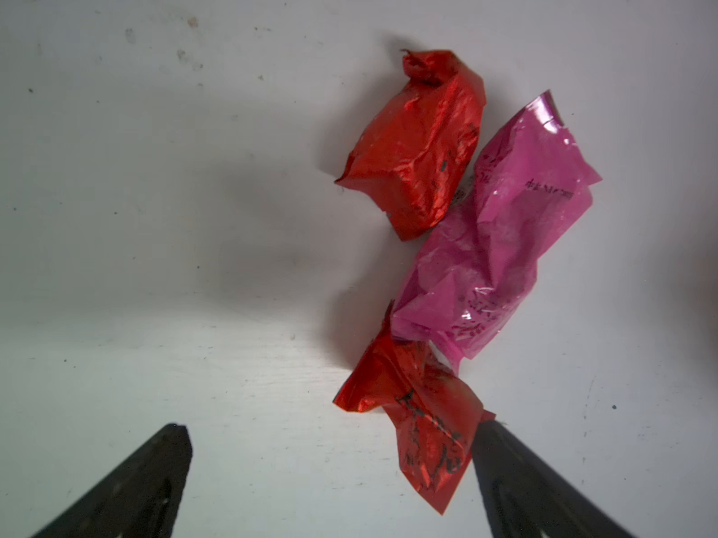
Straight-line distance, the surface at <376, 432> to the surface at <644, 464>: 0.21 m.
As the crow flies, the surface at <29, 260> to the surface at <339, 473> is 0.19 m.
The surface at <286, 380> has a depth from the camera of 0.16 m.
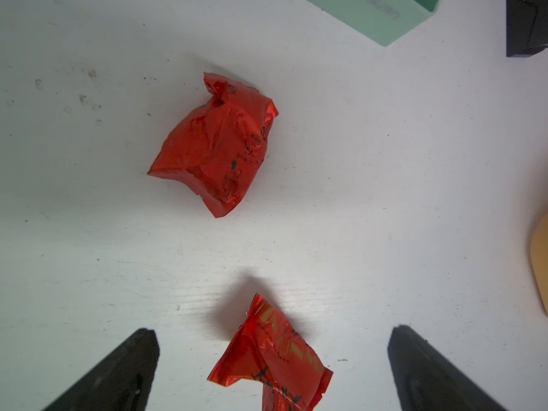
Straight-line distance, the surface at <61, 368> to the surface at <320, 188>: 0.20 m.
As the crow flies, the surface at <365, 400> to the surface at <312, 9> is 0.31 m.
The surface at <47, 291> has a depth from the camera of 0.15 m.
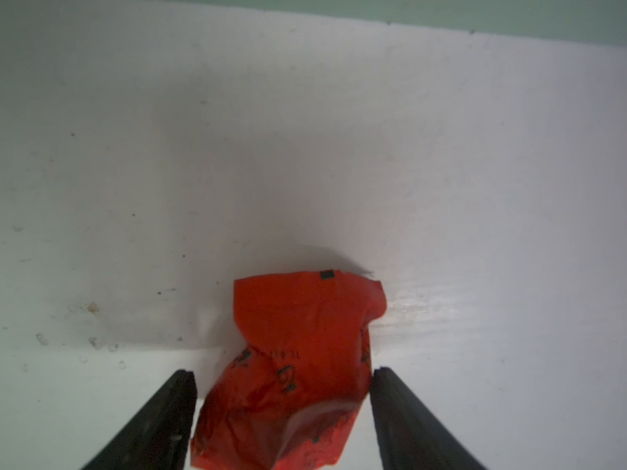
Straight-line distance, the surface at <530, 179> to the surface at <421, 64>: 0.05 m.
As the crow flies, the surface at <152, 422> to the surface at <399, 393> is 0.07 m.
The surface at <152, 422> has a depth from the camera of 0.06 m.
